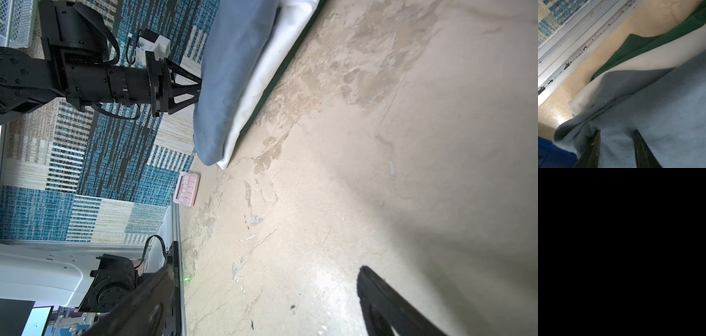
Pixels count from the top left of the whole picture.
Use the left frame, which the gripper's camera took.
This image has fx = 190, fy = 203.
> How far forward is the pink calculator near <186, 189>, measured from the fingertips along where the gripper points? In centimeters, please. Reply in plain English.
Approximately 33.9 centimetres.
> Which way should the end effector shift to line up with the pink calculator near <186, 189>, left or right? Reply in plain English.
Going by the photo, left.
